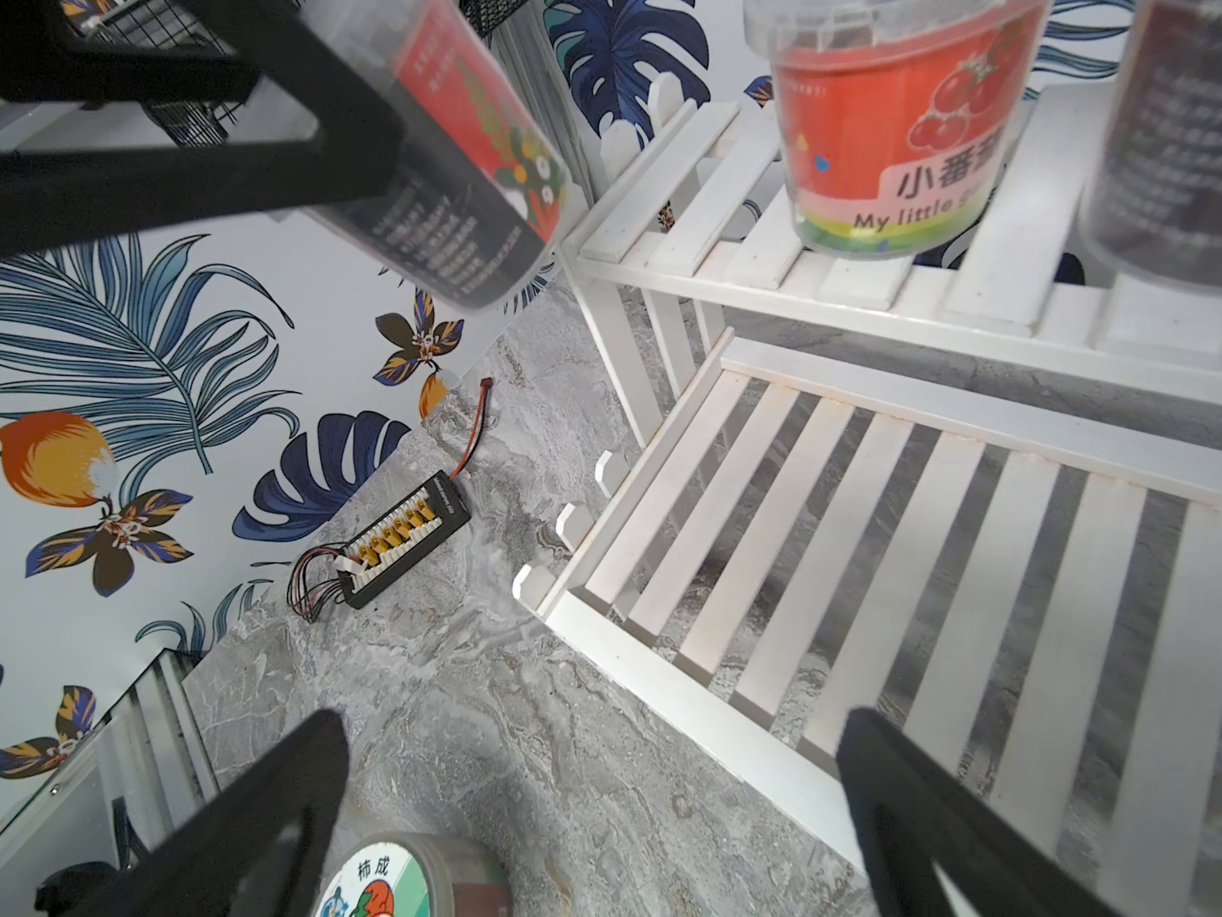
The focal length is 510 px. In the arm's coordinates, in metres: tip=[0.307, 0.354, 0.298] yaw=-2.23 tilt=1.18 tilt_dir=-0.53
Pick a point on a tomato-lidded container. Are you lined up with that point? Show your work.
Tomato-lidded container: at (900, 78)
Where the gripper would land if lowered vertically: (752, 859)
Error right in the picture ≈ 0.083 m
Error up in the picture ≈ 0.107 m
Picture right, in the arm's axes = (cos(yaw), sin(yaw)) = (cos(-2.23), sin(-2.23)) = (-0.612, -0.790)
Picture up, in the arm's axes = (-sin(yaw), cos(yaw)) = (0.790, -0.612)
Move = error right × picture right + error up × picture up = 0.083 × (-0.612, -0.790) + 0.107 × (0.790, -0.612) = (0.034, -0.131) m
New position = tip + move = (0.307, 0.354) + (0.034, -0.131) = (0.341, 0.223) m
Length of the move = √(0.034² + (-0.131)²) = 0.135 m
Lined up (within 0.02 m)? 0.135 ≥ 0.02, so no
